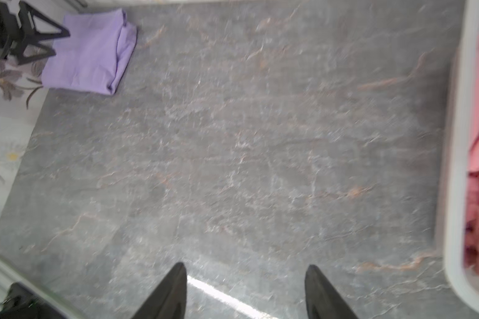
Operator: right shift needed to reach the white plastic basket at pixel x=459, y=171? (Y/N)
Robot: Y
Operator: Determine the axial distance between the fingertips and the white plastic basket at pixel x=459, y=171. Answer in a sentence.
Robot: To be level with the white plastic basket at pixel x=459, y=171, the gripper must still advance 119 millimetres.
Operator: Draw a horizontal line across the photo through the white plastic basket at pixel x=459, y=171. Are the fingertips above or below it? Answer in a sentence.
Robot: In the photo, the fingertips are below the white plastic basket at pixel x=459, y=171.
